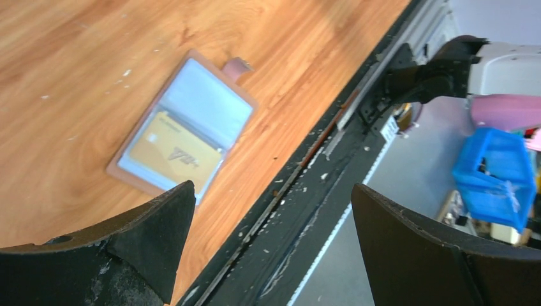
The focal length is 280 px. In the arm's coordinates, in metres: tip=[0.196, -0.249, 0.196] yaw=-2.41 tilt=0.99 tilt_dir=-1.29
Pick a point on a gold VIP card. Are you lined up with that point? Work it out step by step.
Gold VIP card: pixel (170, 150)
Spot straight below the gripper: (181, 166)
Offset right in the image ≈ -0.012 m
Offset up in the image ≈ 0.018 m
Image right, in the arm's axes = (cos(yaw), sin(yaw)) = (cos(-2.41), sin(-2.41)) = (-0.744, -0.668)
Image up, in the arm's axes = (-sin(yaw), cos(yaw)) = (0.668, -0.744)
Move = offset right * image right + offset up * image up = -0.012 * (-0.744, -0.668) + 0.018 * (0.668, -0.744) = (0.021, -0.005) m
Target = tip + move = (0.196, -0.249) + (0.021, -0.005) = (0.217, -0.254) m
Distance to move = sqrt(0.021^2 + (-0.005)^2) = 0.022 m
Lined up (within 0.02 m)? 0.022 >= 0.02, so no
